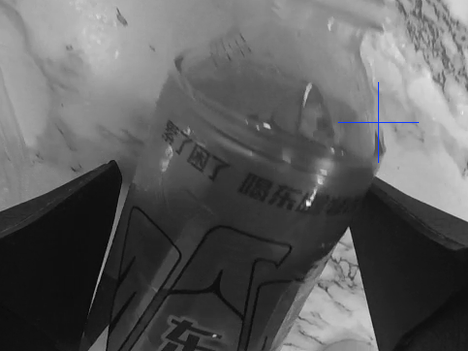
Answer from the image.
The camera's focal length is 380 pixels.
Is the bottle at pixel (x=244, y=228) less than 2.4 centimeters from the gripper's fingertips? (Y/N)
N
